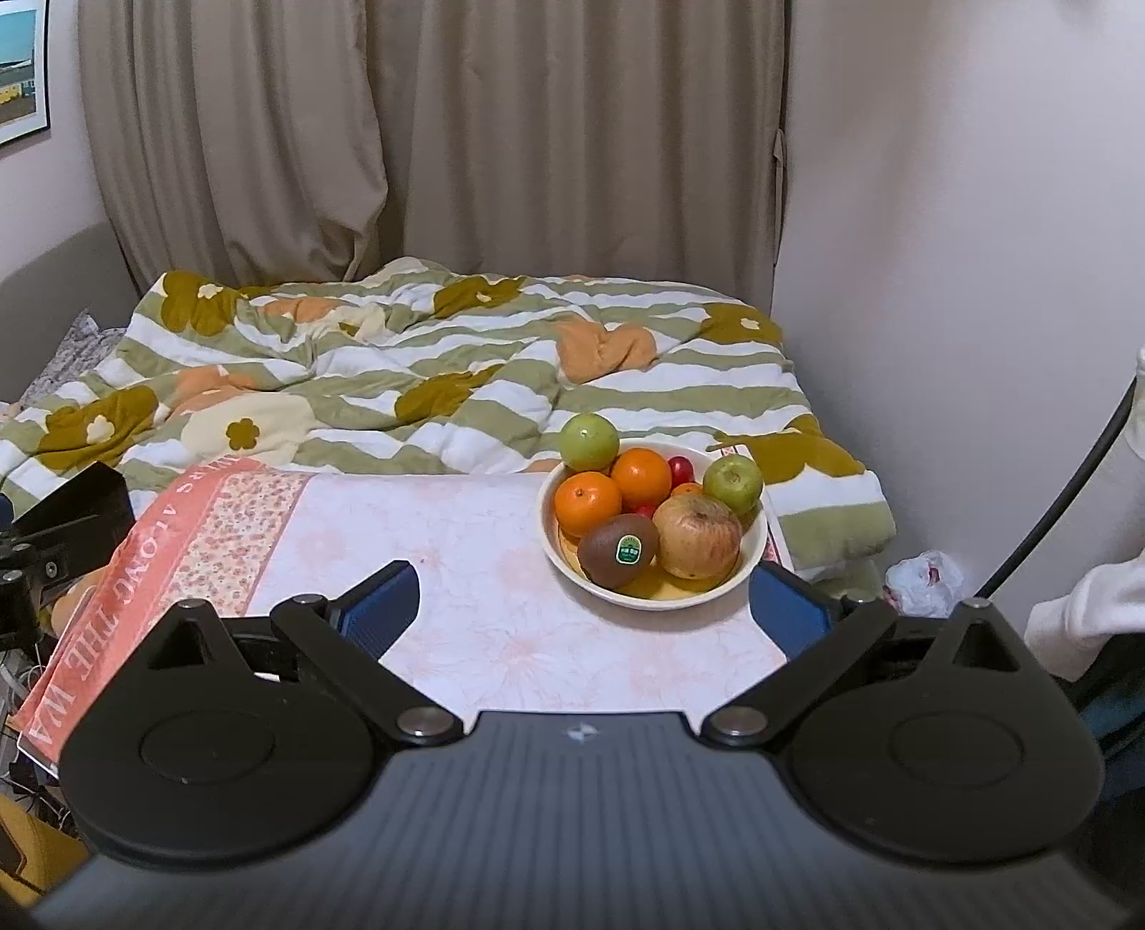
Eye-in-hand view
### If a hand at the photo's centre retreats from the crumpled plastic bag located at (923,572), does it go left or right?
left

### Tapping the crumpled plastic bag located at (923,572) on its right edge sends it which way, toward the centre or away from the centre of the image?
toward the centre

